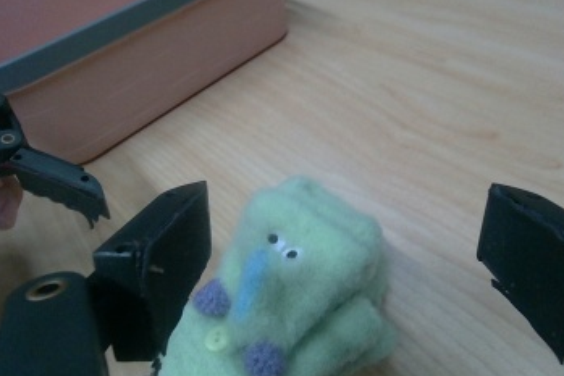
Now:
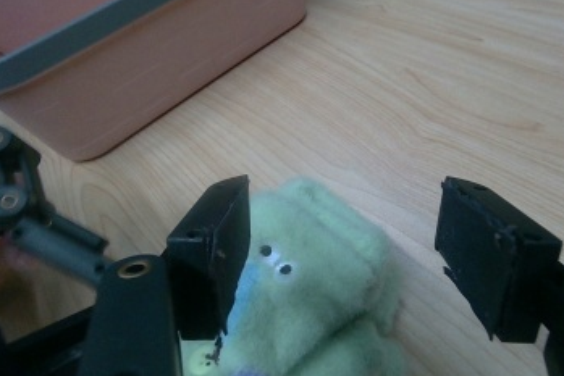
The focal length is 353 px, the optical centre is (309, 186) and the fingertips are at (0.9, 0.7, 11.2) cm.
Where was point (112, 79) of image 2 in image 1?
[106, 87]
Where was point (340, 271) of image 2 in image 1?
[341, 253]
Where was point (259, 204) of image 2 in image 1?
[264, 199]
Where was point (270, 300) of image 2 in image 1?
[280, 281]
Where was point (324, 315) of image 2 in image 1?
[328, 291]
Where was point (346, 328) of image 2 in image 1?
[346, 303]
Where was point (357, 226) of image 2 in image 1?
[353, 216]
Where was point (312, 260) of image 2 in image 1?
[316, 245]
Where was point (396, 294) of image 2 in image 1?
[384, 276]
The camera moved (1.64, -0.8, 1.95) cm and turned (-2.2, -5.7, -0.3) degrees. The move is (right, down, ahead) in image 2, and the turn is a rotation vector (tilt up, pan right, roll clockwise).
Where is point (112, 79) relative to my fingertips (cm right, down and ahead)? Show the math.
Match in image 1: (106, 87)
Lens distortion: small
Without the rotation = (106, 87) rotated by (2.2, 5.7, 0.3) degrees = (149, 77)
Parallax in x = 149 - 112 = 37 px
Pixels from centre = 149 - 309 = -160 px
Depth = (focal length * move right - pixels from centre * move ahead) / parallax = (353 * 1.64 - (-160) * 1.95) / 37 = (578.92 - (-312)) / 37 = 890.92 / 37 = 24.1 cm
Right of the camera: about -13.6 cm
Down from the camera: about -7.4 cm
From the fingertips = (right, down, depth) - fingertips = (-13.6, -7.4, 24.1) - (0.9, 0.7, 11.2) = (-14.5, -8.1, 12.9) cm
Would closing now pinch that exact spot? no
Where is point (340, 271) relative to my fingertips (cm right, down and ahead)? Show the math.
Match in image 1: (341, 253)
Lens distortion: small
Without the rotation = (341, 253) rotated by (2.2, 5.7, 0.3) degrees = (376, 240)
Parallax in x = 376 - 340 = 36 px
Pixels from centre = 376 - 309 = 67 px
Depth = (focal length * move right - pixels from centre * move ahead) / parallax = (353 * 1.64 - 67 * 1.95) / 36 = (578.92 - 130.65) / 36 = 448.27 / 36 = 12.5 cm
Right of the camera = (x - centre x) * depth / focal length = (340 - 309) * 12.5 / 353 = 1.1 cm
Down from the camera = (y - centre y) * depth / focal length = (271 - 186) * 12.5 / 353 = 3.0 cm
From the fingertips = (right, down, depth) - fingertips = (1.1, 3.0, 12.5) - (0.9, 0.7, 11.2) = (0.2, 2.3, 1.3) cm
Would closing now pinch that exact spot? no
